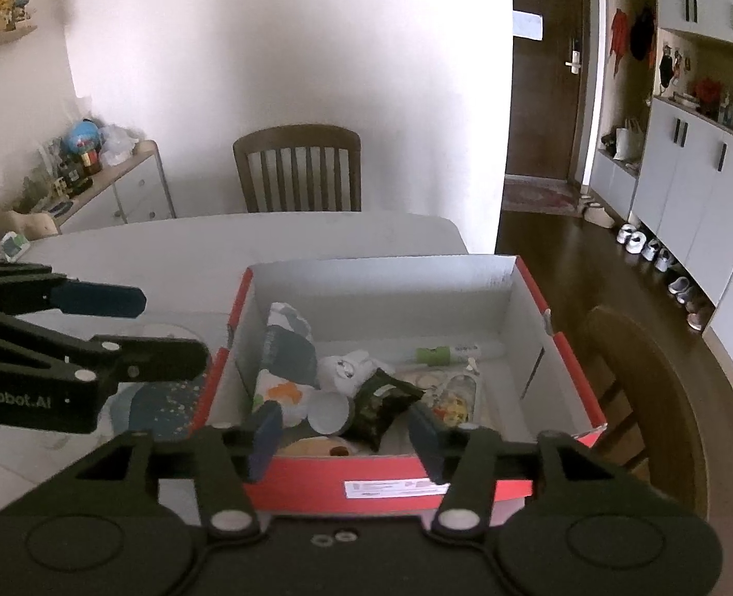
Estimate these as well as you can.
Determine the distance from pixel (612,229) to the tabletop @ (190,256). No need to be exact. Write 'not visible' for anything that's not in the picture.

I'd say 258 cm.

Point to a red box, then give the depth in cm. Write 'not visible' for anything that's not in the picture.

(386,489), 24 cm

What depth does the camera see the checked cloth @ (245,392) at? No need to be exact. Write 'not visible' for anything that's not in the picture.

not visible

